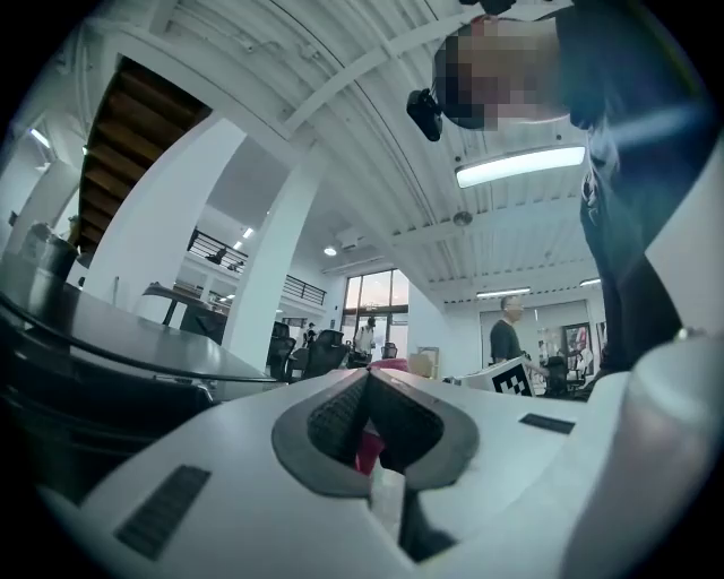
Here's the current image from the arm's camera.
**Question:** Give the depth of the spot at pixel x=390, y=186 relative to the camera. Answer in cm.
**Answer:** 177.7 cm or so.

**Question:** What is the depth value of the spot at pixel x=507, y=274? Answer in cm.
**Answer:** About 307.3 cm from the camera.

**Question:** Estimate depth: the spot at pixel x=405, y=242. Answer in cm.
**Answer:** About 249.2 cm from the camera.

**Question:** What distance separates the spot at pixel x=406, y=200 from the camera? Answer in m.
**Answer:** The depth is 1.944 m.

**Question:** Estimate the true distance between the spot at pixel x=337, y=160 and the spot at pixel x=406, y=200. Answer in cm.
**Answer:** 93.5 cm

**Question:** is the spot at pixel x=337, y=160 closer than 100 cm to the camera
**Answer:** No.

